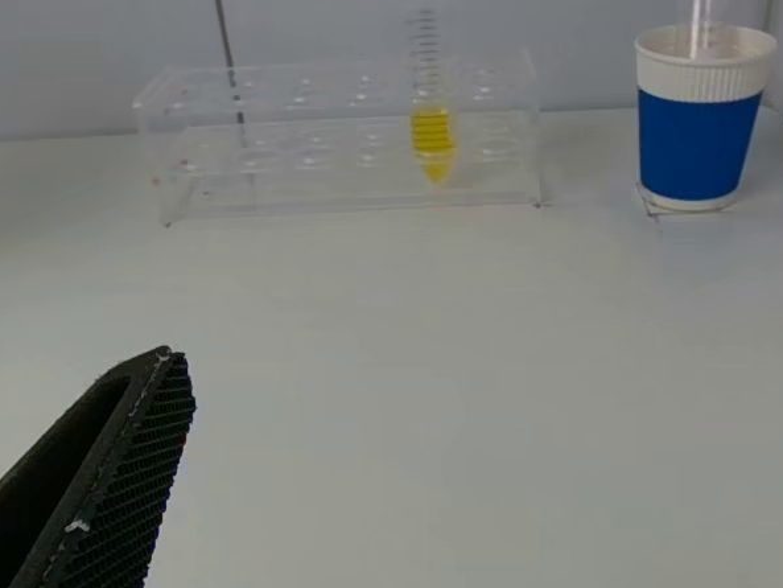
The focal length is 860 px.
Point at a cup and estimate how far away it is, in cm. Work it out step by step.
Location: (701, 91)
Edge pixels: (706, 36), (706, 209)
Span in pixels = 209 - 36 = 173 px
True span ≈ 10.0 cm
Depth = focal length · true span / span in pixels = 860 · 10.0 / 173 = 49.7 cm
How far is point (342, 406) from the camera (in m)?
0.373
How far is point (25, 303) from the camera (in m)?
0.461
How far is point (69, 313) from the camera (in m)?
0.448
